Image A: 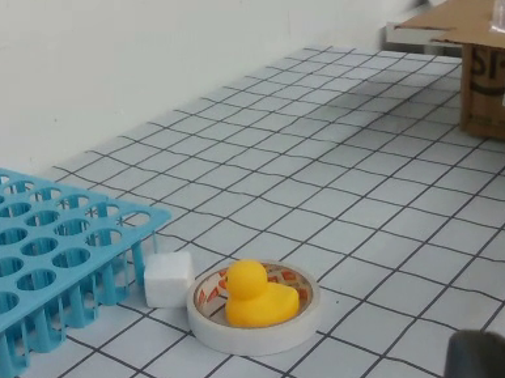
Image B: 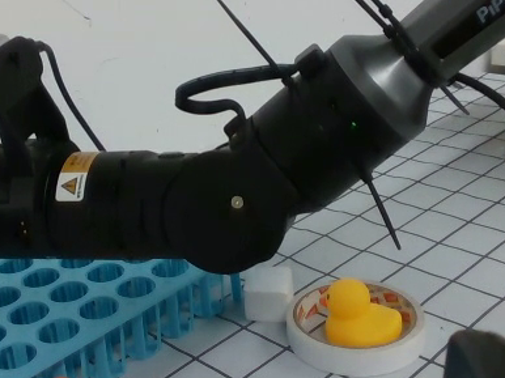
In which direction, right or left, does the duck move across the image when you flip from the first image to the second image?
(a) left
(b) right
(b) right
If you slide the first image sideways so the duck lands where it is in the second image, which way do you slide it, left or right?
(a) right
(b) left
(a) right
